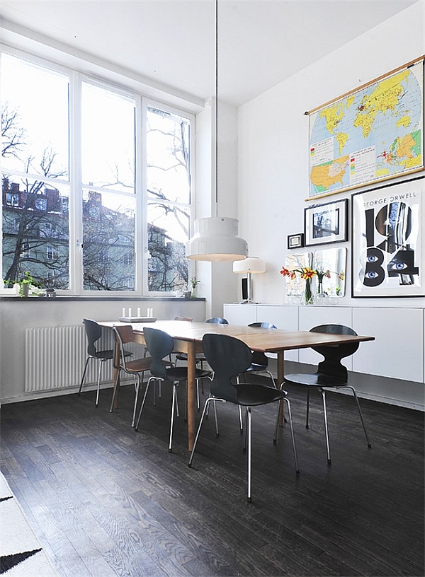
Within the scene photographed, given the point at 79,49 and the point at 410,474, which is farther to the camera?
the point at 79,49

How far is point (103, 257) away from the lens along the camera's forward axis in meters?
4.99

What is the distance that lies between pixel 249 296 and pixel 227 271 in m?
0.58

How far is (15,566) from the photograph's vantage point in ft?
5.02

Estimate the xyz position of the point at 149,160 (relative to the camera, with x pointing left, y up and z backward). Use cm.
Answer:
(87, 179, -548)

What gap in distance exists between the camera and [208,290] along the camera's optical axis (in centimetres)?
562

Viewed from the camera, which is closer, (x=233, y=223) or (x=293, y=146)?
(x=233, y=223)

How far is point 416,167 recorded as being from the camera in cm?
372

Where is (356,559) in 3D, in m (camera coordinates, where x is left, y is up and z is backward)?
(-0.58, -1.09, -1.58)

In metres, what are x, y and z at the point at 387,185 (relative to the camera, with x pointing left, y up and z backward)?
(-1.77, 1.04, -3.97)

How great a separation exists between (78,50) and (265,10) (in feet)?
7.22

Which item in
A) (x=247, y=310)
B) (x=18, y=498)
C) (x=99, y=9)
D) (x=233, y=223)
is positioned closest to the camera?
(x=18, y=498)

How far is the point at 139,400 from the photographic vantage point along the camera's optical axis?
4086 mm

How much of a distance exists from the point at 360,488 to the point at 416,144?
3117mm

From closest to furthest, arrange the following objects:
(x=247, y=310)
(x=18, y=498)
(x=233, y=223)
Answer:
(x=18, y=498), (x=233, y=223), (x=247, y=310)

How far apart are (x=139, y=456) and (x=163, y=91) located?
4.67m

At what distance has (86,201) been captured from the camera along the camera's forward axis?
486 cm

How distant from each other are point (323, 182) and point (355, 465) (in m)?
3.20

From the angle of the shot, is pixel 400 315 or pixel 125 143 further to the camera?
pixel 125 143

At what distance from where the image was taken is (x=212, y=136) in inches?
224

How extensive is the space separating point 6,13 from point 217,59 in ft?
7.21

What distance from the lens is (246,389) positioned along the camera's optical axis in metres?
2.54

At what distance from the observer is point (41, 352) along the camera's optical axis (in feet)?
13.7
